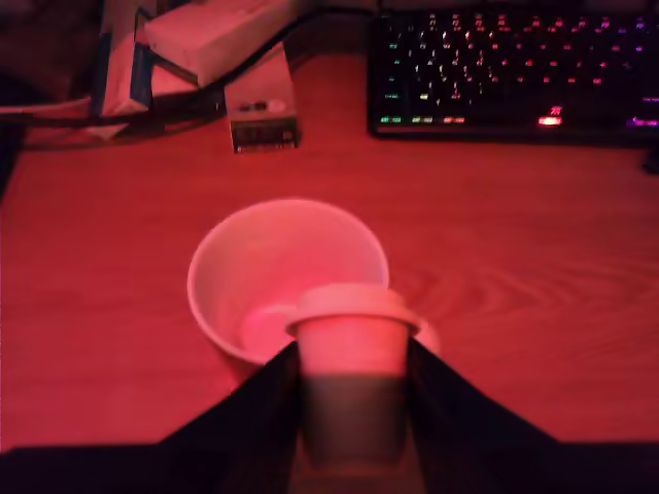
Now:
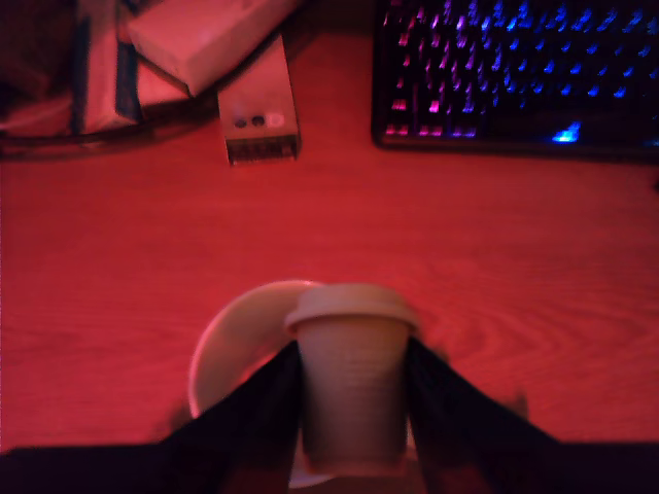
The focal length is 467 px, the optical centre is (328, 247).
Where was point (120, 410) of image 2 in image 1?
[129, 383]
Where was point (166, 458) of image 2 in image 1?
on the gripper
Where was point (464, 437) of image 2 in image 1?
on the gripper
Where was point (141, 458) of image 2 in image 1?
on the gripper
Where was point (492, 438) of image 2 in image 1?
on the gripper
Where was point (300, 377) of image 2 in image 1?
on the gripper
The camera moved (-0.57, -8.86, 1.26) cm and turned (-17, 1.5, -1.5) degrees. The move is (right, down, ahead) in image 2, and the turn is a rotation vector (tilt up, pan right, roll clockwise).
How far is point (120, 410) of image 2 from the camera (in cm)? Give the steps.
Same point in image 1: (129, 383)
Lens distortion: small
Corrected for the turn = (129, 383) rotated by (17, -1.5, 1.5) degrees = (121, 236)
Shift in y = 236 - 410 = -174 px
Pixels from centre = 236 - 247 = -11 px
Depth = (focal length · move down - pixels from centre · move ahead) / shift = (467 · (-8.86) - (-11) · 1.26) / (-174) = (-4137.62 - (-13.86)) / (-174) = -4123.76 / (-174) = 23.7 cm
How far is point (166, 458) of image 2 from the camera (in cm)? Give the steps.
Same point in image 1: it moves with the camera, so can't triangulate
Depth ≈ 5.8 cm
